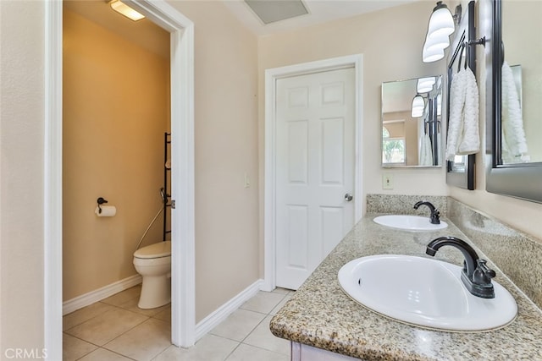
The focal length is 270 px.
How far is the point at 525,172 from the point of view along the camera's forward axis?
69 cm

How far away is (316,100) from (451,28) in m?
1.20

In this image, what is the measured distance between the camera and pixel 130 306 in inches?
89.1

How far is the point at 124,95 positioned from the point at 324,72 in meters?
1.91

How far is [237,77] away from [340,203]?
1.38m

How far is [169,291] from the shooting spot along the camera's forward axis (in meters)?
2.36

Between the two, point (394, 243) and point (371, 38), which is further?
point (371, 38)

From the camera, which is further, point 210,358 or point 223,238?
point 223,238

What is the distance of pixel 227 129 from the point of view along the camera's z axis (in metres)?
2.14

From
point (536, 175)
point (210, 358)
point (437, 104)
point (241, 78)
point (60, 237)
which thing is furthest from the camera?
point (241, 78)

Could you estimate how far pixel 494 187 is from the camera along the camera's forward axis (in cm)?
90

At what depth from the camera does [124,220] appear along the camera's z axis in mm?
2623

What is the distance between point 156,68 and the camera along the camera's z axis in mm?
2977

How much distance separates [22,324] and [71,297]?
147 centimetres

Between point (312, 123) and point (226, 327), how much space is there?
1.78 meters

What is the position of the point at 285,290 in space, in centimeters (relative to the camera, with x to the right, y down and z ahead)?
(14, 104, 256)

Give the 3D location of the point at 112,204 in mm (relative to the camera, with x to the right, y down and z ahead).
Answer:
(-1467, 219, 2512)

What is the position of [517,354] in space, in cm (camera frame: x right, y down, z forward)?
(40, 29, 44)

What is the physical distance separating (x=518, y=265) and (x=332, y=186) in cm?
168

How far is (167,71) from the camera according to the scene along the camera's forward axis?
10.2 ft

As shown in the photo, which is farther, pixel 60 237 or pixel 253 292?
pixel 253 292

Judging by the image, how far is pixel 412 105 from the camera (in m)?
1.98

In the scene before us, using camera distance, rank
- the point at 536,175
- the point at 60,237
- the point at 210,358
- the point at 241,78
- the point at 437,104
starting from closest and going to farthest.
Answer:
the point at 536,175 → the point at 60,237 → the point at 210,358 → the point at 437,104 → the point at 241,78
